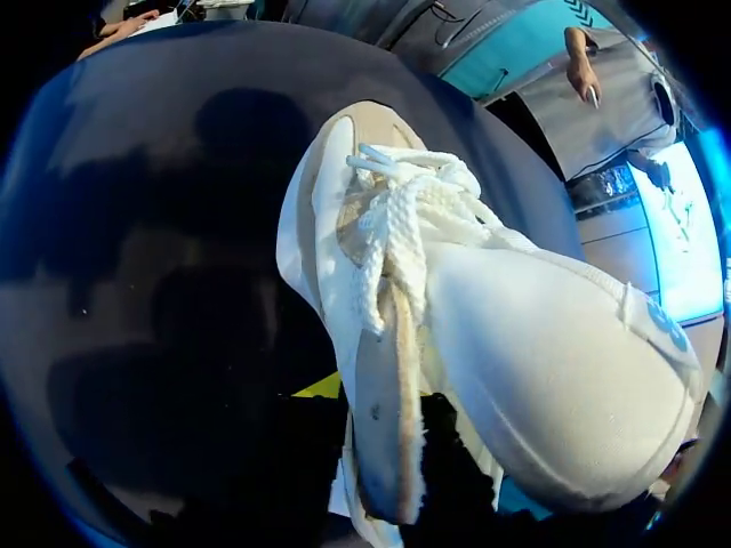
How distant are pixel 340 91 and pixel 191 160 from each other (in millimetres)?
158

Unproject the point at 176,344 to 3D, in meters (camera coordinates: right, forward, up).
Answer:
(-0.107, 0.105, -0.037)

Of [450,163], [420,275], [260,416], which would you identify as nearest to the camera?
[420,275]

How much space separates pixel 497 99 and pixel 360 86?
1.557 m

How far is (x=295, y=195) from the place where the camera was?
0.394 feet

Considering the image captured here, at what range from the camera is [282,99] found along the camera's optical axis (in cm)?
15.9

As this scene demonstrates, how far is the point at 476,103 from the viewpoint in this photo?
333 mm

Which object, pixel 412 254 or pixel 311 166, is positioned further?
pixel 311 166

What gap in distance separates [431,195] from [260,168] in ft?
0.406

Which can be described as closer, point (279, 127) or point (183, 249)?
point (183, 249)

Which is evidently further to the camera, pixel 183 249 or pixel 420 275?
pixel 183 249

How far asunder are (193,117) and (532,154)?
65.7 centimetres

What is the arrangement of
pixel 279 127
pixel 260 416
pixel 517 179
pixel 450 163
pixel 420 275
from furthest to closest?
pixel 517 179 → pixel 279 127 → pixel 260 416 → pixel 450 163 → pixel 420 275

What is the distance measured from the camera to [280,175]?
15.0 centimetres

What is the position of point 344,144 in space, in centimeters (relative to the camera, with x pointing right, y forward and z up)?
(-0.9, 10.5, 6.6)

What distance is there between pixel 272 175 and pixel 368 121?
2.97 inches

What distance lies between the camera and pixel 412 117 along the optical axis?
8.92 inches

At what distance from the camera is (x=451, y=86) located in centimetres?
30.3

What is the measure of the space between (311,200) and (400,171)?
0.154 feet

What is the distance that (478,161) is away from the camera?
26.9cm

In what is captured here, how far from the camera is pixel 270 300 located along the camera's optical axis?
13.5 centimetres

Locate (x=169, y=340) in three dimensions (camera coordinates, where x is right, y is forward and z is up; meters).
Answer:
(-0.112, 0.103, -0.035)

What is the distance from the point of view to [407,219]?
0.072 metres
